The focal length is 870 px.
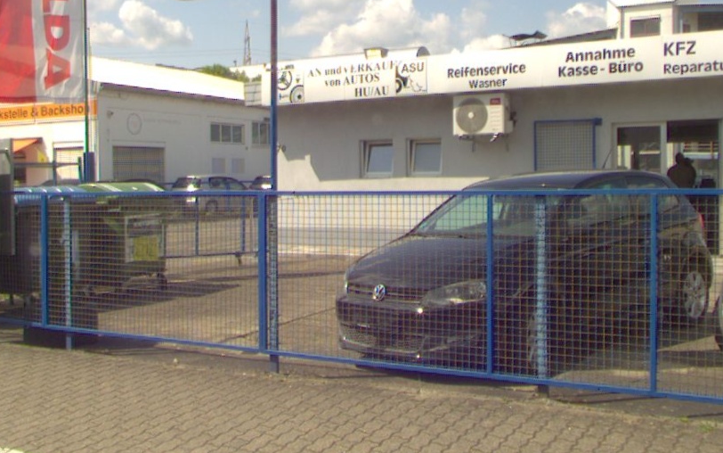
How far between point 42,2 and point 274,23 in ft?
24.9

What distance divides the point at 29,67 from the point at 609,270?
9822mm

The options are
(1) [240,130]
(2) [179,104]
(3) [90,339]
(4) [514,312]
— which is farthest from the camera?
(1) [240,130]

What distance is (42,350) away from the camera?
7238 mm

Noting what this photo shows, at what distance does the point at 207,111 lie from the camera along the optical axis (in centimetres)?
3469

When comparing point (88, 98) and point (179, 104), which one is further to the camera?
point (179, 104)

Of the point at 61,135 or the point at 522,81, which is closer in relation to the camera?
the point at 522,81

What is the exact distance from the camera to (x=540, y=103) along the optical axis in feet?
48.7

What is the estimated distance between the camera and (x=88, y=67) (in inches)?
507

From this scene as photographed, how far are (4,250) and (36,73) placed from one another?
17.8ft

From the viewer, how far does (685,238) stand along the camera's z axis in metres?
4.99

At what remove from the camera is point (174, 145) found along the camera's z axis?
32.9 meters

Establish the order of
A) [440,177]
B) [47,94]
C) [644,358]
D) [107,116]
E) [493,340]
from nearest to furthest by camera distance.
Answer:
1. [493,340]
2. [644,358]
3. [47,94]
4. [440,177]
5. [107,116]

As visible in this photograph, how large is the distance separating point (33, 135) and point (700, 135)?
2224 centimetres

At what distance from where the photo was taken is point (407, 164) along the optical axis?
52.7ft

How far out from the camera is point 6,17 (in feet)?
39.5

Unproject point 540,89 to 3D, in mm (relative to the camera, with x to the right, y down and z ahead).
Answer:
(2923, -2169, 14538)

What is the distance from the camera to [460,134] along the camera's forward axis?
14.9 m

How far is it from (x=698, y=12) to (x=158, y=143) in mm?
56123

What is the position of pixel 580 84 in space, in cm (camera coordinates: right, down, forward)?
(338, -213, 1381)

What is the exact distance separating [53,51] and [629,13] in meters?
70.1

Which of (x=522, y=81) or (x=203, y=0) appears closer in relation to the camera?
(x=203, y=0)

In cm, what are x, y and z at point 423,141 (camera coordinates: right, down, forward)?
(112, -151, 1614)
